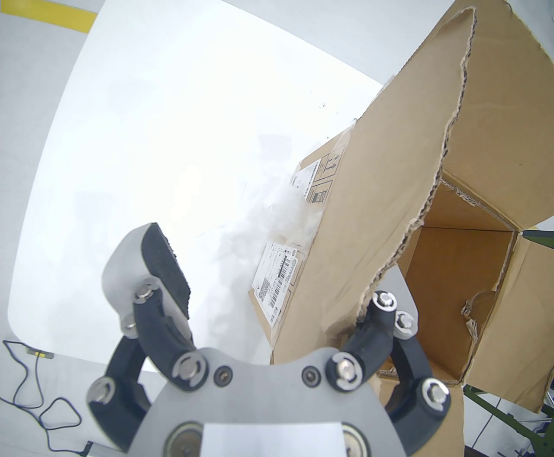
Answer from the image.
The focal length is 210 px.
> How much distance separates the camera from the point at [311, 266]? Use m. No need to be exact.
0.16m or so.
> For this image, determine the depth of the point at [251, 311]. Use m. No need to be exact.
0.34m, roughly.
> How far is it from the point at [251, 311] over to the point at [72, 30]? Use m. No need to be exact.
It comes to 1.25m.
> By how much does the camera's distance to the point at [378, 52] exceed its distance to the point at [472, 210]? Use m. No need to be exact.
0.81m.
